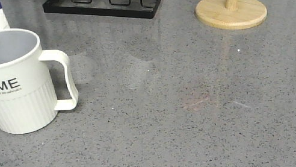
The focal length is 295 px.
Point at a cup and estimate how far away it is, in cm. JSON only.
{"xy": [15, 80], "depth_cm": 30.5}
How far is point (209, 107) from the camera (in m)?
0.386
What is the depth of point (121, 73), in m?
0.445
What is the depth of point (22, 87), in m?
0.314
